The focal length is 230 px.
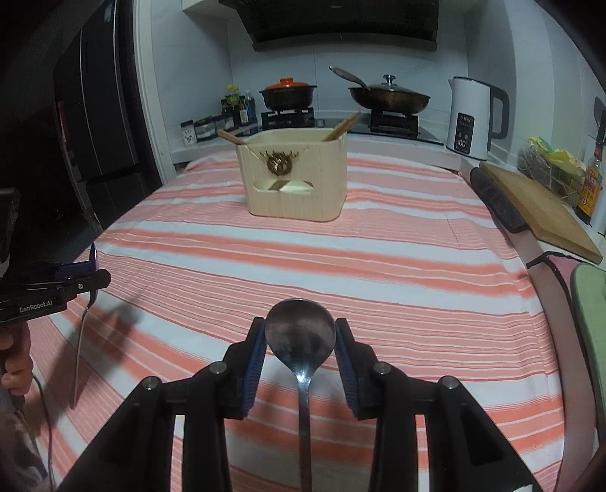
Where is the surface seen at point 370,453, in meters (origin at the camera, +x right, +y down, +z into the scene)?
(0.053, 0.143, 0.123)

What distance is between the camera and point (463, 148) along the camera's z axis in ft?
1.573

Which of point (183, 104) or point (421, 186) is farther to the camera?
point (183, 104)

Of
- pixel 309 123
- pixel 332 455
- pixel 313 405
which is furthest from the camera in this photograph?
pixel 309 123

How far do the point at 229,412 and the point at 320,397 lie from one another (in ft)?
0.416

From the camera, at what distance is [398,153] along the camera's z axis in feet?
1.831

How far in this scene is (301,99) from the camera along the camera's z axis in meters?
0.773

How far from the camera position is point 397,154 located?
0.561 meters

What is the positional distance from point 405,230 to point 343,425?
27.7 centimetres

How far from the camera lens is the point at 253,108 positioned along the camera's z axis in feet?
3.474

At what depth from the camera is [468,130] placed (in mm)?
438

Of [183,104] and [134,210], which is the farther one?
[183,104]

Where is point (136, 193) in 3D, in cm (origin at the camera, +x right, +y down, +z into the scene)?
(-78.7, -33.0, 88.7)

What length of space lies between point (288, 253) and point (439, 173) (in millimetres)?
480

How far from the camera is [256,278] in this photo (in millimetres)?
275

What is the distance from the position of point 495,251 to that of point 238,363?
0.371m

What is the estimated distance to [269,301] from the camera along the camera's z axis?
24.6 centimetres

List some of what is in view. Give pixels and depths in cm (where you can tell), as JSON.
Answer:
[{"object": "wooden cutting board", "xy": [538, 204]}, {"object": "pot", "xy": [290, 95], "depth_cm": 74.2}, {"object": "pan", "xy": [390, 98], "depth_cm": 60.0}, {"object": "white kettle", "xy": [474, 117], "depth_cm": 40.5}]
